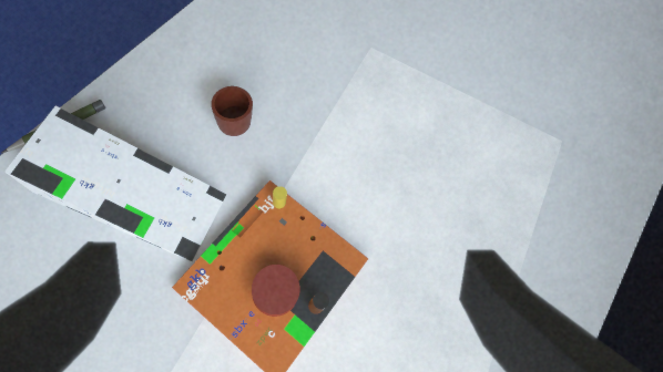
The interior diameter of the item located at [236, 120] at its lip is 34mm.
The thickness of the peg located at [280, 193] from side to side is 13mm.
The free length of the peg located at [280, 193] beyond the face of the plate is 26mm.
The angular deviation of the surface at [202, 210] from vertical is 73 degrees.
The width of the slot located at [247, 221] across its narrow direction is 11mm.
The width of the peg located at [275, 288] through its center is 41mm.
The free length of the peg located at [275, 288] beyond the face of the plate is 18mm.
